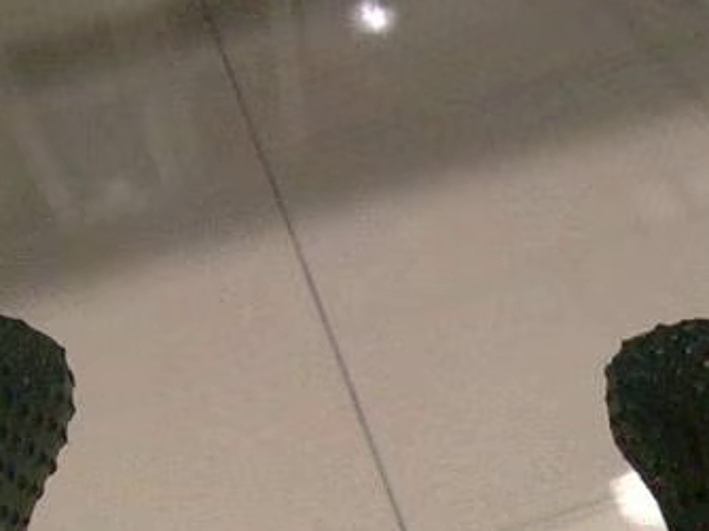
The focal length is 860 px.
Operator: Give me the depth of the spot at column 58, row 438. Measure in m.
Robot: About 0.096m.
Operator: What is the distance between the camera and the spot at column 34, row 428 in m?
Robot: Maybe 0.088m.
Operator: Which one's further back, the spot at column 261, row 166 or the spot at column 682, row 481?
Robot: It's the spot at column 261, row 166.
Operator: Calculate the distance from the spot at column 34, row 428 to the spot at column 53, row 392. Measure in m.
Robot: About 0.007m, straight-line.
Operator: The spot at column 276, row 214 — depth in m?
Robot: Approximately 1.003m.
